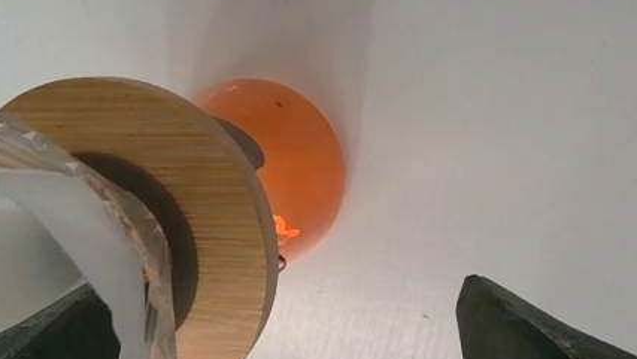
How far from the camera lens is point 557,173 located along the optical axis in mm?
282

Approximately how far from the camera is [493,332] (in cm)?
12.2

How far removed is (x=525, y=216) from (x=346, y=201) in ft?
0.265

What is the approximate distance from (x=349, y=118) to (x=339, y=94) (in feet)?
0.039

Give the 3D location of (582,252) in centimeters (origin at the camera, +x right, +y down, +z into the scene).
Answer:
(11.6, 3.3, 28.6)

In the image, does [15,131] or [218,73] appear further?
[218,73]

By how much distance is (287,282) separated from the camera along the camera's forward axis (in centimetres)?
32.0

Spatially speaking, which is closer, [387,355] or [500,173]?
[500,173]

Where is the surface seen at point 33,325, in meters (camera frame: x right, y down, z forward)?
(-0.048, 0.025, 0.105)

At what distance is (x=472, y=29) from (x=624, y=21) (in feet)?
0.195

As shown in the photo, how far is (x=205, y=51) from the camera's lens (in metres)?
0.306

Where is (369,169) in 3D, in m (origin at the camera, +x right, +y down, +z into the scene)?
(0.023, -0.005, 0.300)

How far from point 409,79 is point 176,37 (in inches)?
4.39

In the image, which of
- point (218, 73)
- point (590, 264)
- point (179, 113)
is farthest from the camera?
point (218, 73)

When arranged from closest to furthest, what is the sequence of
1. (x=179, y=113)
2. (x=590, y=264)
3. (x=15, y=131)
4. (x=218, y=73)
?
1. (x=15, y=131)
2. (x=179, y=113)
3. (x=590, y=264)
4. (x=218, y=73)

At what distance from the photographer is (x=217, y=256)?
166 millimetres

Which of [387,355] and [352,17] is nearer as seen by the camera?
[352,17]

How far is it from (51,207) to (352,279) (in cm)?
22.0

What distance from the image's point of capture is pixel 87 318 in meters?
0.119

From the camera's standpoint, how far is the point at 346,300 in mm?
315

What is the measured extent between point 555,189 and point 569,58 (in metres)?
0.056

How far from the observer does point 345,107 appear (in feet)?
0.974

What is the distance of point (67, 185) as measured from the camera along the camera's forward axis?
0.108m
